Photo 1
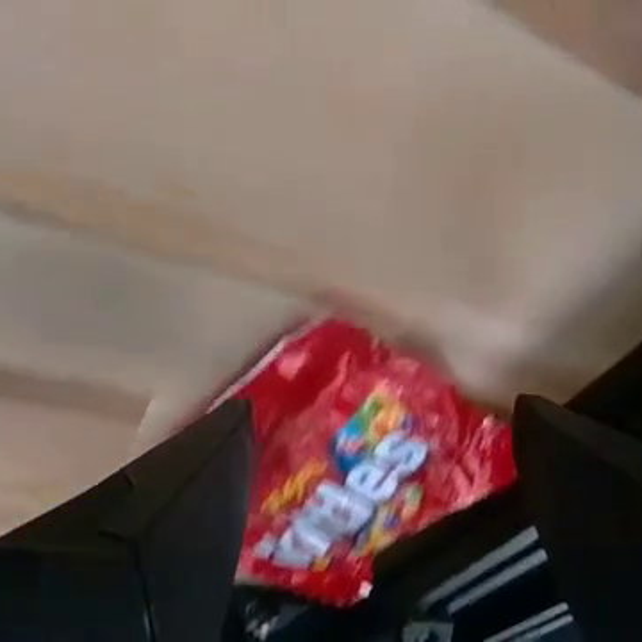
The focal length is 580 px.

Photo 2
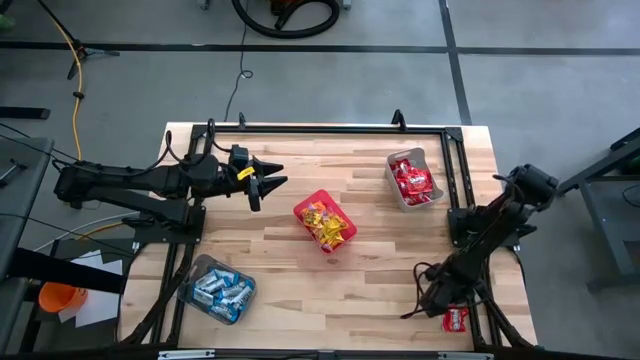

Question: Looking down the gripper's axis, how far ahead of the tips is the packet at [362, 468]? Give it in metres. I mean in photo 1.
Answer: 0.005 meters

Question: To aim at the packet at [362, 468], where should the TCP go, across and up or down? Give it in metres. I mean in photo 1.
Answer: Left 0.005 meters, down 0.015 meters

